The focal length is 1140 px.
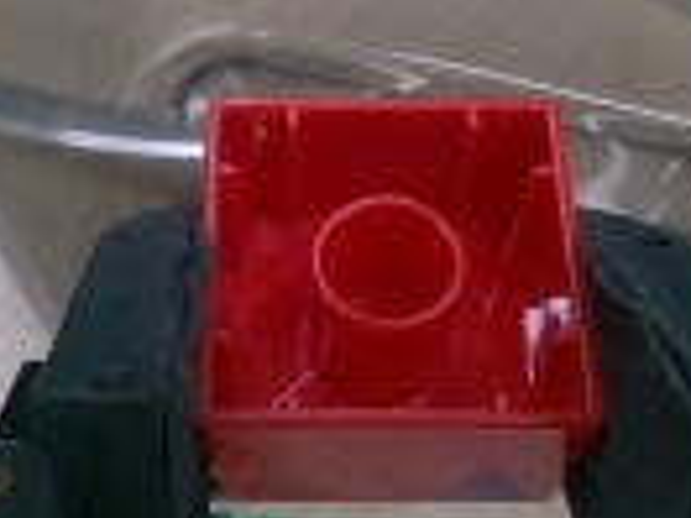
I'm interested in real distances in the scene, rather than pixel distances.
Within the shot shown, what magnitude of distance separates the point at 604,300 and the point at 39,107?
11.3cm

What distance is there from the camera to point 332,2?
0.354 meters

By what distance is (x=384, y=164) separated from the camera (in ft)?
0.379

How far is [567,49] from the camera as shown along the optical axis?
0.351 meters

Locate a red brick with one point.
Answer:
(389, 295)

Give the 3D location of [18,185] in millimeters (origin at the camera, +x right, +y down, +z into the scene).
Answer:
(-64, -14, 218)

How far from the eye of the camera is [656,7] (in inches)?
12.88

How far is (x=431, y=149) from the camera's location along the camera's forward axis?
115 millimetres

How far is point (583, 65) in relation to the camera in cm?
35.5

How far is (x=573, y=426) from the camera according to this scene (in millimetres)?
92

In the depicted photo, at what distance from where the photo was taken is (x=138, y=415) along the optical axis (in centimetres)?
7.5

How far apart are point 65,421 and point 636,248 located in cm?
5.2

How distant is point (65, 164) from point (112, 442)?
0.110m

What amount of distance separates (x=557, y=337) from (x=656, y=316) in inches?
0.49

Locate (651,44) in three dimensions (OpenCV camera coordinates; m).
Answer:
(0.090, -0.064, 0.341)
